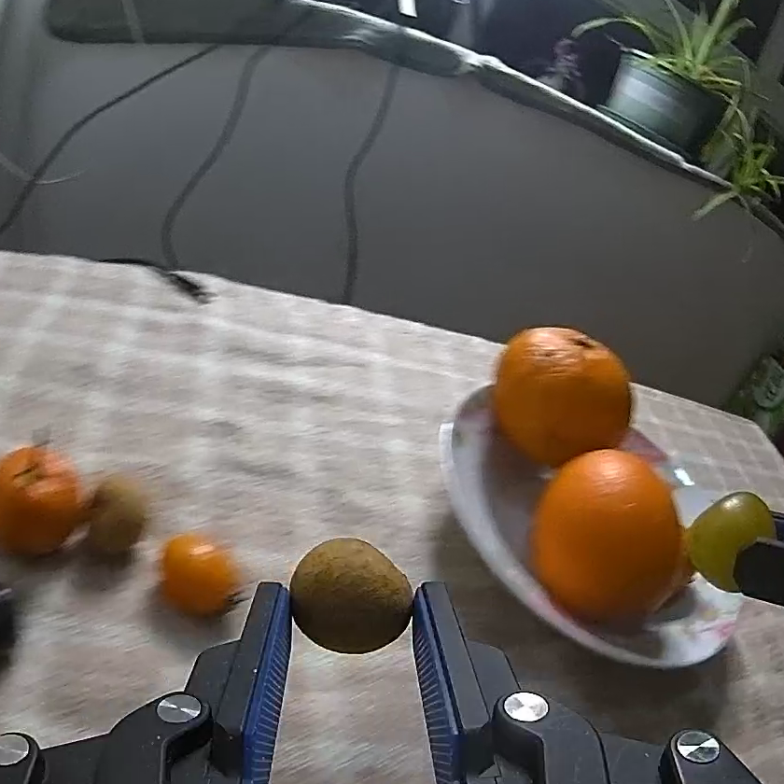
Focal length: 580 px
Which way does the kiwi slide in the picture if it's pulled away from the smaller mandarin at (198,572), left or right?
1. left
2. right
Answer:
2
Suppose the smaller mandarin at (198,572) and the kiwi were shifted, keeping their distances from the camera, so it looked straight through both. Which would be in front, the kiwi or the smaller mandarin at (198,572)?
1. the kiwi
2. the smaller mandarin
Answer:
1
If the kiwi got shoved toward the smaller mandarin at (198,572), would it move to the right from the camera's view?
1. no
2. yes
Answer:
1
